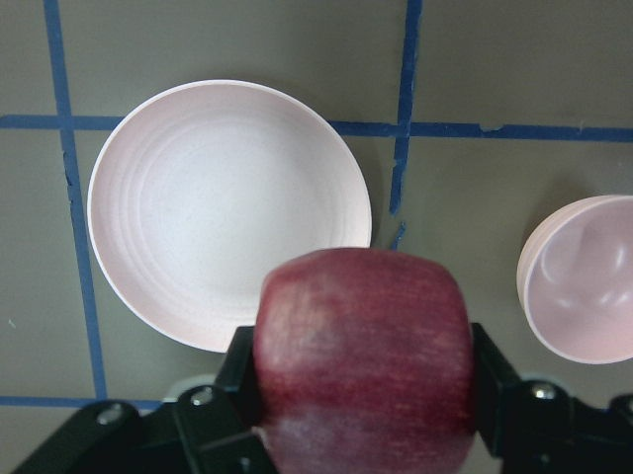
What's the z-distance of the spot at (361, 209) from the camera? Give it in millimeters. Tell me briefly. The spot at (361, 209) appears at a camera distance of 322 mm.
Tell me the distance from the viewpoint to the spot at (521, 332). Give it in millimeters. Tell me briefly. The estimated depth of the spot at (521, 332) from the camera is 385 mm.
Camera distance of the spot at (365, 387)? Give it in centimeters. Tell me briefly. From the viewpoint of this photo, the spot at (365, 387) is 12.0 cm away.
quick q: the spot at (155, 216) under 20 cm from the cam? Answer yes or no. no
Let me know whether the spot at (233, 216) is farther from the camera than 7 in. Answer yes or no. yes
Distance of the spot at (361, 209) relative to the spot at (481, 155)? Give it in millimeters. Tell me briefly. The Euclidean distance from the spot at (481, 155) to the spot at (361, 209) measures 97 mm.
